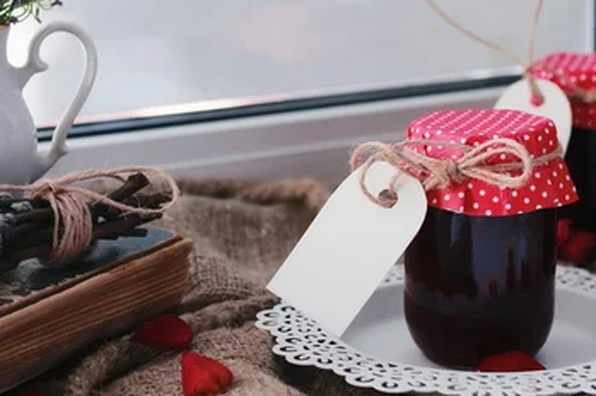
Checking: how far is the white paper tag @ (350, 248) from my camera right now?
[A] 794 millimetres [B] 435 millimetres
[A]
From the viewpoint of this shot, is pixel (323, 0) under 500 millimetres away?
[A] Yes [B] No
[B]
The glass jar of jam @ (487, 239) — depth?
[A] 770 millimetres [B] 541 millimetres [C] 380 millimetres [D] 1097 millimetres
[A]
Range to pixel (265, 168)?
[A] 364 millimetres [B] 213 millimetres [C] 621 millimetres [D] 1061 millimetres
[D]
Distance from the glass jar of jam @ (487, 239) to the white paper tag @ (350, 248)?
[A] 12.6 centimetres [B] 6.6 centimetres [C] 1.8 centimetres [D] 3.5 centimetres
[B]
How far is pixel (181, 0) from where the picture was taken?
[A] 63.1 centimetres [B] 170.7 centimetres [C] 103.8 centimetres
[C]
